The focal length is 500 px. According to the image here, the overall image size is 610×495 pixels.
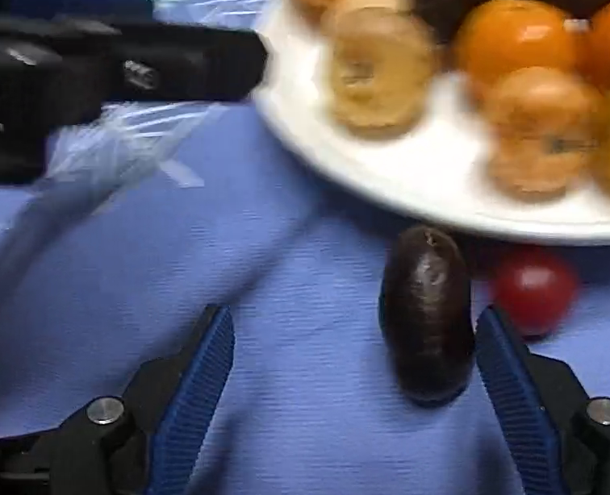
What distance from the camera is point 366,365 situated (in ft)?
0.488

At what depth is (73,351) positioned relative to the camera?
179mm

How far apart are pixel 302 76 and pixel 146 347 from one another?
134 millimetres

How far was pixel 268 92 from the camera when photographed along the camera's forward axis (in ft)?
0.605

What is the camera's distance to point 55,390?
0.171 meters

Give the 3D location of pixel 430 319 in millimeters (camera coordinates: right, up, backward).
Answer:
(30, -18, -115)

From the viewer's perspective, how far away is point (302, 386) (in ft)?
0.493

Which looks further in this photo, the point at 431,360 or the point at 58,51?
the point at 431,360

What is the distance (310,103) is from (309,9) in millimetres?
68

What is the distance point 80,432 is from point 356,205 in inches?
5.18

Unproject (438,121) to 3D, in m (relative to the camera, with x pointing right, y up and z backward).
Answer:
(0.053, 0.050, -0.188)

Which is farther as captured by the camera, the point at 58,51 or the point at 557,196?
the point at 557,196

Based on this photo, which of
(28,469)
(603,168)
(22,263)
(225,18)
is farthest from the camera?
(225,18)

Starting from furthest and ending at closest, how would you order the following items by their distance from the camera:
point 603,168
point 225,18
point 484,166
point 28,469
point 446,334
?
1. point 225,18
2. point 484,166
3. point 603,168
4. point 446,334
5. point 28,469

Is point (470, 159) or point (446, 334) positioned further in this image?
point (470, 159)

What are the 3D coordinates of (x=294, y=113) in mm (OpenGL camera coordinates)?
(-5, 52, -187)

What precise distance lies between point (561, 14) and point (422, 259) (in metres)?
0.115

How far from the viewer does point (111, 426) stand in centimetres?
7.8

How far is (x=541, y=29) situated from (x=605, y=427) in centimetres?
13.7

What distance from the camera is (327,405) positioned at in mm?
145

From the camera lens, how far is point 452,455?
126 millimetres

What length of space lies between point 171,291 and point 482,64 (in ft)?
0.466

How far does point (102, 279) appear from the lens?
0.644 feet
